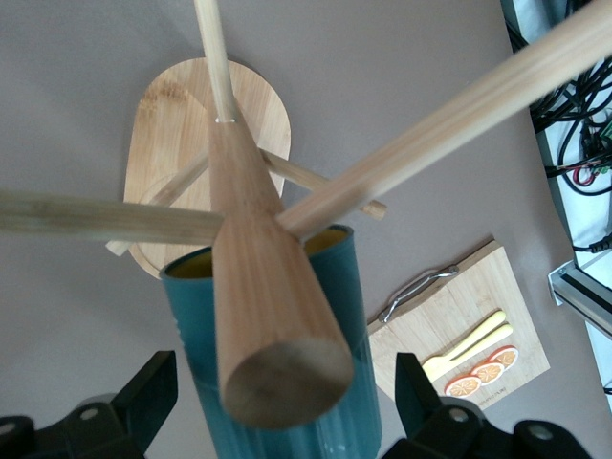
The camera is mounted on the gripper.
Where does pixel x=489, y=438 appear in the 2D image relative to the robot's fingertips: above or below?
Below
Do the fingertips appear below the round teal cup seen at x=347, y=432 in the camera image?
Nope
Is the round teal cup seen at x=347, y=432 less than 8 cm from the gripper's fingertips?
Yep
